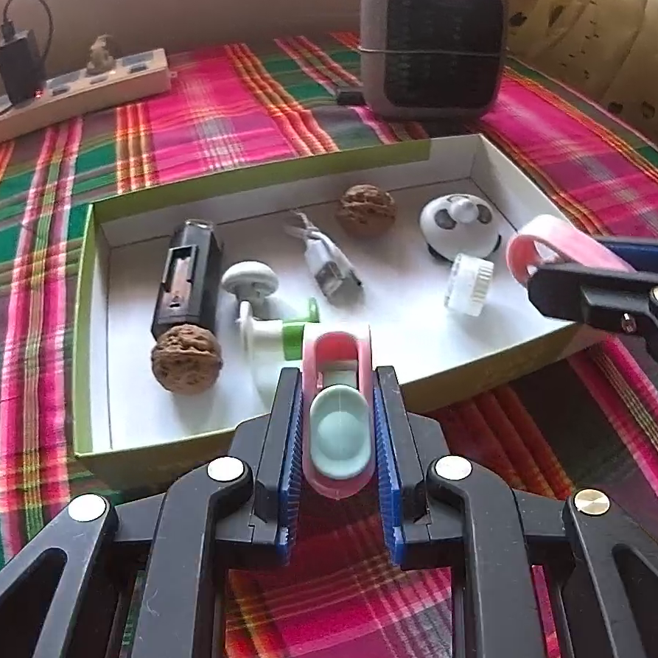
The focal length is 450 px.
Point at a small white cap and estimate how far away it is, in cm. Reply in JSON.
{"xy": [472, 274], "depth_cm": 20.0}
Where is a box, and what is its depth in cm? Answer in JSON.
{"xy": [427, 354], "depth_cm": 20.0}
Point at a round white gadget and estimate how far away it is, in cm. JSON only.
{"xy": [460, 221], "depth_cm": 23.8}
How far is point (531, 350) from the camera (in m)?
0.17
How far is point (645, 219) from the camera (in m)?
0.28
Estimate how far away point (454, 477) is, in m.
0.07
